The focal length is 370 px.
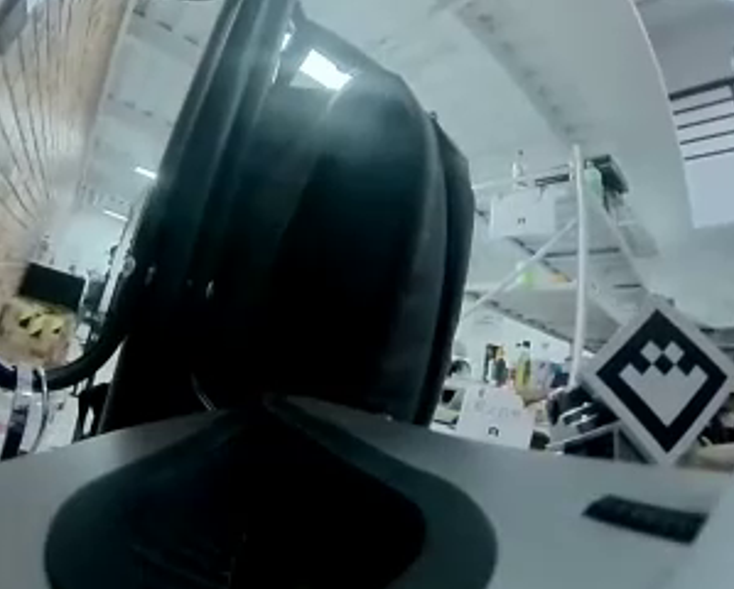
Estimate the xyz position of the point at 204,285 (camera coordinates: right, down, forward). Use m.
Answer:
(-0.088, -0.003, 0.190)

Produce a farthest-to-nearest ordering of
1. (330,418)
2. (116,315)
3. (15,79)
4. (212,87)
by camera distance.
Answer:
(15,79)
(212,87)
(116,315)
(330,418)

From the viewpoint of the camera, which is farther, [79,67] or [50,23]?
[79,67]

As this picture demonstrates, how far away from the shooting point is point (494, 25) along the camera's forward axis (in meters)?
1.707

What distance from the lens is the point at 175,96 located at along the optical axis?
7.942 feet

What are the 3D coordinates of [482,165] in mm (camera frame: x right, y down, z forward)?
(1025, -1063, 3142)

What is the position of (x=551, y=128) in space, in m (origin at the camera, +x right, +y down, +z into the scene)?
(1.373, -1.111, 2.514)

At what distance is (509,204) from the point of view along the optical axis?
5.274ft

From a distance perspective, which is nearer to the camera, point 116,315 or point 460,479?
point 460,479

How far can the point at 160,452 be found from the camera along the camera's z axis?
76mm

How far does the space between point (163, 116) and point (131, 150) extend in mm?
633

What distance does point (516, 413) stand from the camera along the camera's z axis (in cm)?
136.3

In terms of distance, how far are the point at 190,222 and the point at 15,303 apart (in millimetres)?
1836

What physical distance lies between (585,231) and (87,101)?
2335 millimetres

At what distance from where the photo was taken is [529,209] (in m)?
1.547

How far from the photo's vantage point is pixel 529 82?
6.870ft

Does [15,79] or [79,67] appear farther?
[79,67]

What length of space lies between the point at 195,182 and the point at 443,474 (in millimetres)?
184

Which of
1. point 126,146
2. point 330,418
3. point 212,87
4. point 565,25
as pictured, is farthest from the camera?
point 126,146

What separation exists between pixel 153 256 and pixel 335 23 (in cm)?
215.6

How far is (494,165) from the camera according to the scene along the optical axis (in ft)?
10.253

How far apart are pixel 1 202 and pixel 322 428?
1135mm

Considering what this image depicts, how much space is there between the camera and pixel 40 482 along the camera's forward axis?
5.4cm
